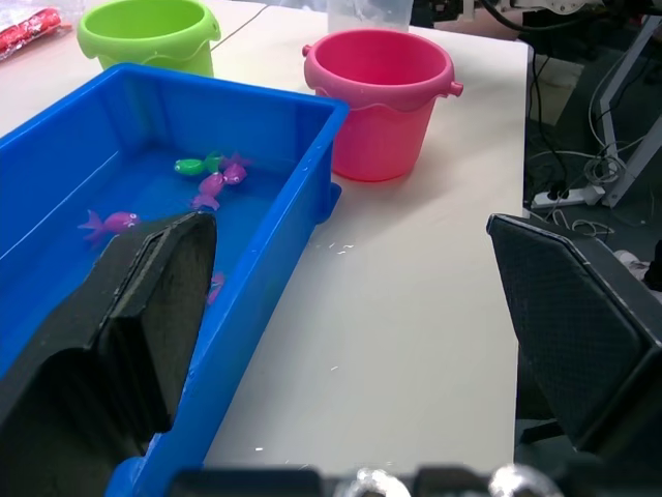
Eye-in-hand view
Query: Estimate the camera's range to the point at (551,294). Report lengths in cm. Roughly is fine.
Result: 7 centimeters.
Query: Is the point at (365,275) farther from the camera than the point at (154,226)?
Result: Yes.
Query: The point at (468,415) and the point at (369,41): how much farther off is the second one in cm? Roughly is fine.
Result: 13 centimeters.
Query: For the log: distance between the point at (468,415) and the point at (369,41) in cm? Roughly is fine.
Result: 30 centimeters.
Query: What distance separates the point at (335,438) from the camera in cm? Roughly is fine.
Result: 21 centimeters.
